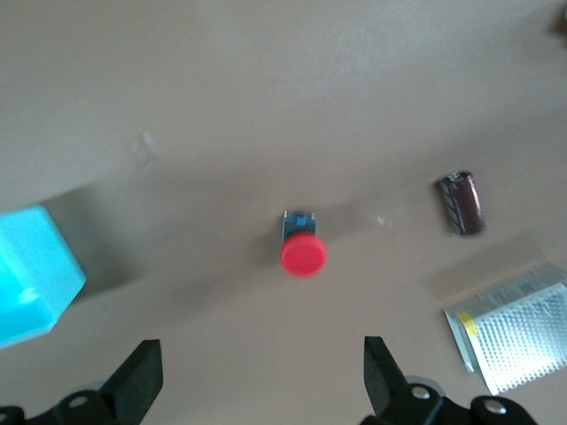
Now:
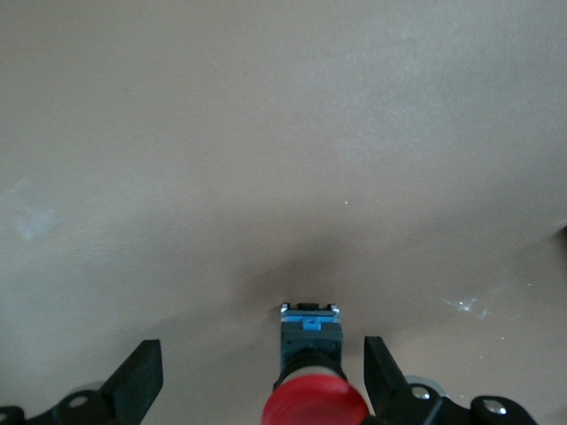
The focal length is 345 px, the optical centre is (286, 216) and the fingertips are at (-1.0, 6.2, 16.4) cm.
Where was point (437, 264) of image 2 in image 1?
[368, 195]
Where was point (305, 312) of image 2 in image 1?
[297, 214]
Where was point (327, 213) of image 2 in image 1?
[311, 163]
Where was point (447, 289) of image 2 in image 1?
[373, 208]
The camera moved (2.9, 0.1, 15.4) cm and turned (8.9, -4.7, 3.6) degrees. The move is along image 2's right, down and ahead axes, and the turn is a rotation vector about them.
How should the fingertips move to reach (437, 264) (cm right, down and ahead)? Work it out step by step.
Same point in image 1: (368, 195)
Lens distortion: small
Without the rotation = (368, 195) rotated by (-8.9, 4.7, -3.6) degrees = (399, 243)
Disparity in x = 399 - 437 = -38 px
Pixels from centre = 399 - 286 = 113 px
Depth = (focal length · move right - pixels from centre · move ahead) / disparity = (345 · 2.9 - 113 · 15.4) / (-38) = (1000.5 - 1740.2) / (-38) = -739.7 / (-38) = 19.5 cm
Right of the camera = (x - centre x) · depth / focal length = (437 - 286) · 19.5 / 345 = 8.5 cm
Down from the camera = (y - centre y) · depth / focal length = (264 - 216) · 19.5 / 345 = 2.7 cm
Offset = (right, down, depth) - fingertips = (8.5, 2.7, 19.5) - (-1.0, 6.2, 16.4) = (9.5, -3.5, 3.1) cm
Between the fingers? no
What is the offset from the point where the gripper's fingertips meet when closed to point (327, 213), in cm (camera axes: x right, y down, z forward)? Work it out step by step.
Same point in image 1: (311, 163)
Lens distortion: small
Without the rotation = (311, 163) rotated by (-8.9, 4.7, -3.6) degrees = (338, 214)
Disparity in x = 338 - 327 = 11 px
Pixels from centre = 338 - 286 = 52 px
Depth = (focal length · move right - pixels from centre · move ahead) / disparity = (345 · 2.9 - 52 · 15.4) / 11 = (1000.5 - 800.8) / 11 = 199.7 / 11 = 18.2 cm
Right of the camera = (x - centre x) · depth / focal length = (327 - 286) · 18.2 / 345 = 2.2 cm
Down from the camera = (y - centre y) · depth / focal length = (213 - 216) · 18.2 / 345 = -0.2 cm
Offset = (right, down, depth) - fingertips = (2.2, -0.2, 18.2) - (-1.0, 6.2, 16.4) = (3.2, -6.4, 1.8) cm
Between the fingers? no
